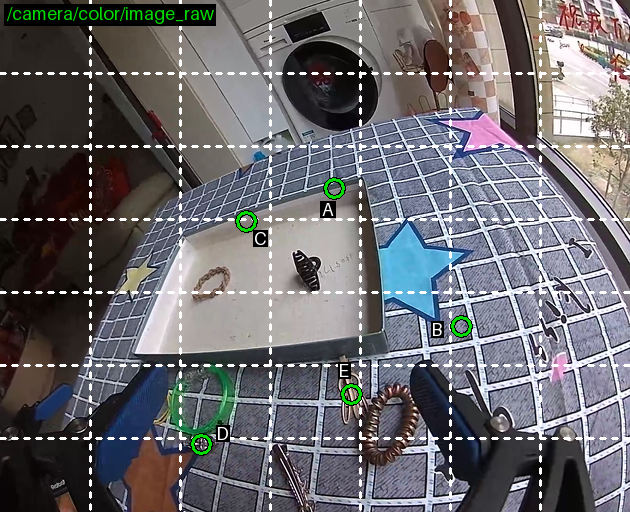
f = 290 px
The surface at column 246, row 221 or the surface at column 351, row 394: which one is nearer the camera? the surface at column 351, row 394
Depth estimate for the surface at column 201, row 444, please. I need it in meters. 0.21m
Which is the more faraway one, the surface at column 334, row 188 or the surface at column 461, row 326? the surface at column 334, row 188
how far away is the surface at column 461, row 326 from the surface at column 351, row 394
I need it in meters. 0.11m
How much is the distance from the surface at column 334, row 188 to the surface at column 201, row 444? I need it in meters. 0.32m
